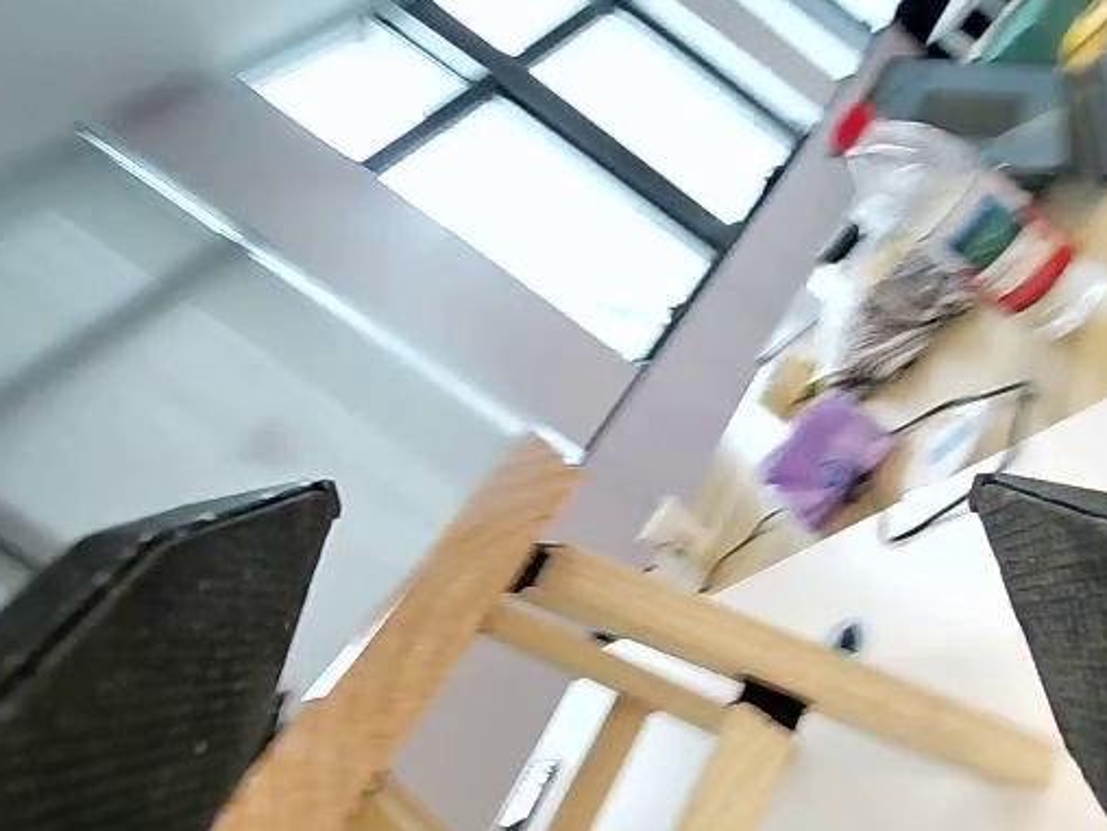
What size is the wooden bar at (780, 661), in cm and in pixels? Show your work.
True size ≈ 21.5 cm
Opposite edges: (543, 571), (1052, 766)
Size in the image = √((1052 - 543)² + (766 - 571)²) = 545 px
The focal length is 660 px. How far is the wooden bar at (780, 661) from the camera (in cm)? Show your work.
Depth = focal length × true size / size in the image = 660 × 21.5 / 545 = 26.0 cm
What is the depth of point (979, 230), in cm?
44.7
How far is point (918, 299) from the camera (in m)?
0.729
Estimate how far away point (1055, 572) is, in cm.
7.9
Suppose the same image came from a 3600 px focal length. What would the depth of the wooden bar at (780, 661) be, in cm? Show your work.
Depth = focal length × true size / size in the image = 3600 × 21.5 / 545 = 142.0 cm
